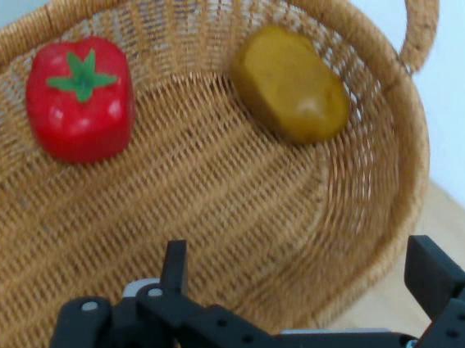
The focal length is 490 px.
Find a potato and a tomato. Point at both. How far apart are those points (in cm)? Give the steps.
Potato: pixel (293, 84), depth ~ 32.8 cm
Tomato: pixel (80, 98), depth ~ 30.4 cm
Difference in the image plane ~ 13.4 cm
Depth difference = 32.8 - 30.4 = 2.4 cm
Distance = sqrt(difference in the image plane**2 + depth difference**2) = sqrt(13.4**2 + 2.4**2) = 13.6 cm
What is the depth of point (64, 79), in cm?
30.7
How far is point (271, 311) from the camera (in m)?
0.31
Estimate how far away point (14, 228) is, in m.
0.34
